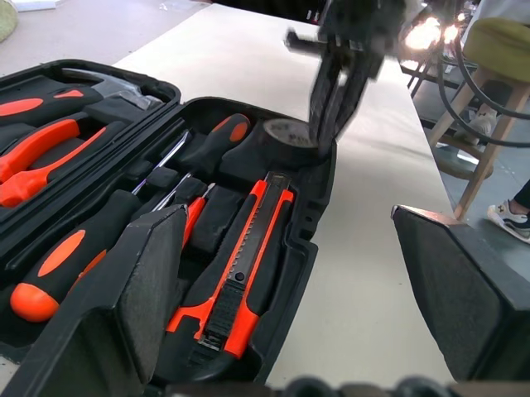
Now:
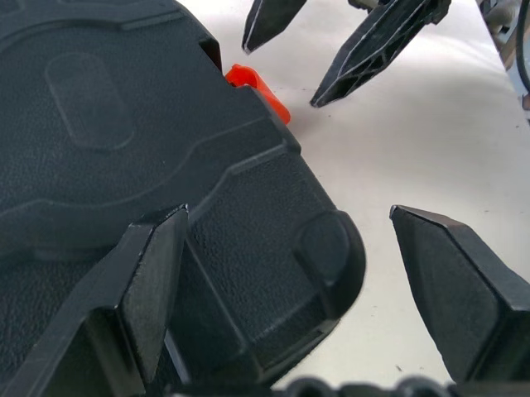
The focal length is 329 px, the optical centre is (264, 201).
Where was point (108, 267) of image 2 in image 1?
on the gripper
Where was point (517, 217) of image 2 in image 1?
hidden
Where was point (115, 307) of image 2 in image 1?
on the gripper
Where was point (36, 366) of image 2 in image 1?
on the gripper
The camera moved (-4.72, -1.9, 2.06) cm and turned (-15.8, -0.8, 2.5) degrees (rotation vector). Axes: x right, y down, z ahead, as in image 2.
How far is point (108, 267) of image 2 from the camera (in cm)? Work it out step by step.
Match in image 1: it moves with the camera, so can't triangulate
Estimated depth ~ 6.7 cm
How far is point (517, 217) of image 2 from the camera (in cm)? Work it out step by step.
Match in image 1: hidden, so can't triangulate
Estimated depth ~ 18.2 cm
